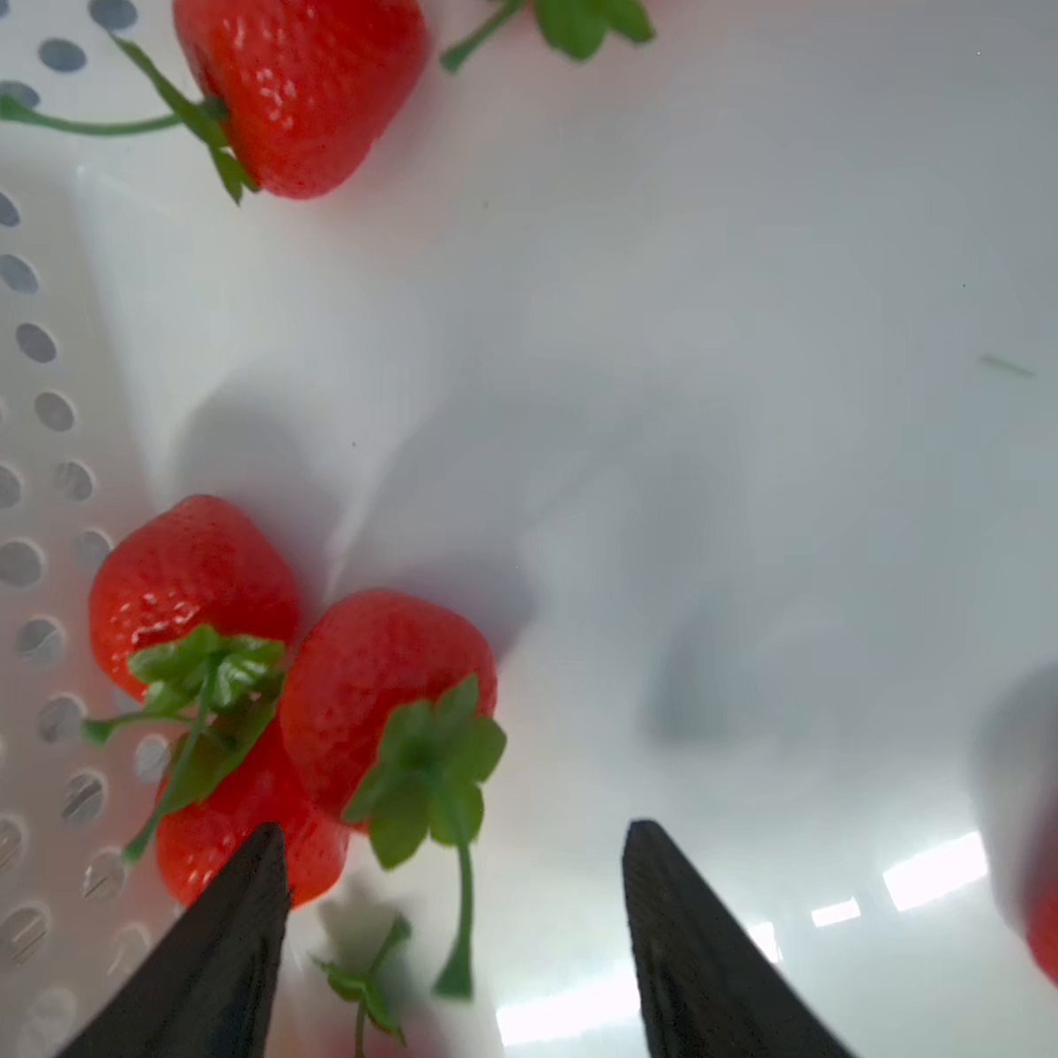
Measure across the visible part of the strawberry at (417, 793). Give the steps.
True size ≈ 3.1 cm
Edge pixels: (299, 777), (483, 802)
Size in pixels = √((483 - 299)² + (802 - 777)²) = 186 px
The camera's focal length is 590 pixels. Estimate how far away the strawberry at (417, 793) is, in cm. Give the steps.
Depth = focal length · true size / size in pixels = 590 · 3.1 / 186 = 9.8 cm
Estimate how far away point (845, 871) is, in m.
0.104
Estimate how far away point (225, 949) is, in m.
0.072
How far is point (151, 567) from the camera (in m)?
0.110
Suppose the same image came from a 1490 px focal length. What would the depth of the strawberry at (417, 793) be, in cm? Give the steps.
Depth = focal length · true size / size in pixels = 1490 · 3.1 / 186 = 24.8 cm
